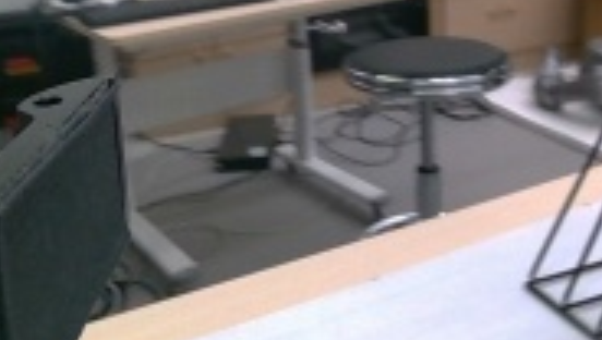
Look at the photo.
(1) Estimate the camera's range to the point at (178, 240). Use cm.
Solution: 192.7 cm.
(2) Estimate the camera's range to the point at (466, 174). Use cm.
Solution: 217.7 cm.
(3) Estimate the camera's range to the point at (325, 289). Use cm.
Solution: 51.9 cm.
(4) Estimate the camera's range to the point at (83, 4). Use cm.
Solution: 160.7 cm.
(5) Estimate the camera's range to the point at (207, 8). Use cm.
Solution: 154.5 cm.
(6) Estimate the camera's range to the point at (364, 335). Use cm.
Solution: 44.5 cm.
